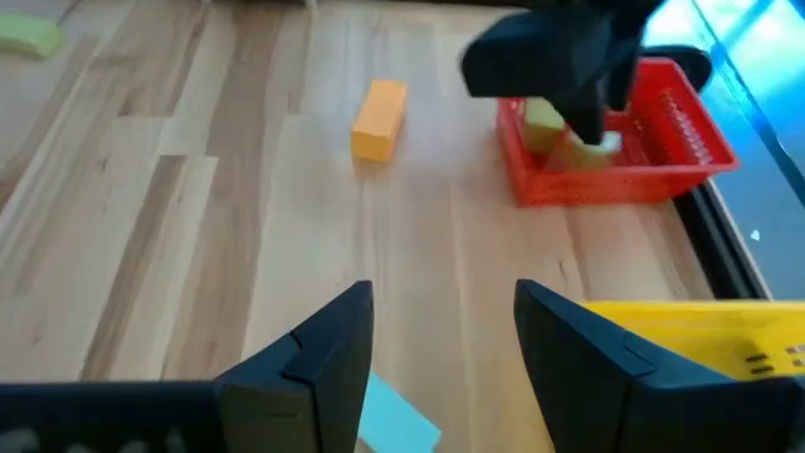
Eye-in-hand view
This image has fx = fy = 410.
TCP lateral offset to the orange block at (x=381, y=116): 1.3 in left
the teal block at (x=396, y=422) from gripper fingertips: 5.4 in
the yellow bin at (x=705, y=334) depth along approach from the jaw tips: 4.6 in
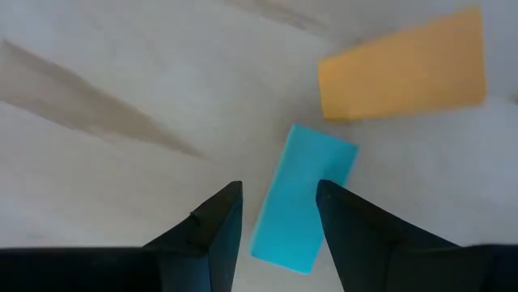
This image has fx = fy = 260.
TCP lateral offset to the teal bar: 0.2 in right
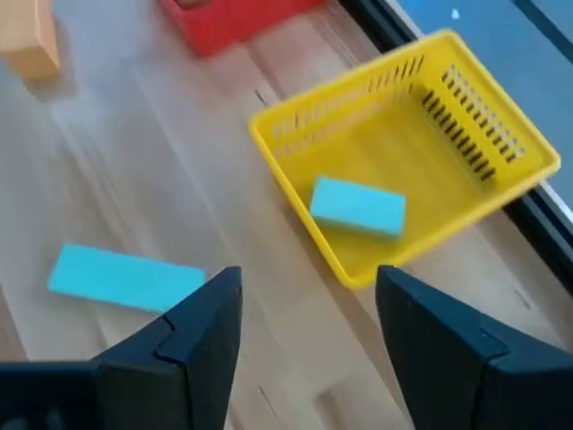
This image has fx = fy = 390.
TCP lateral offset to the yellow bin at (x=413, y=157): 3.5 in right
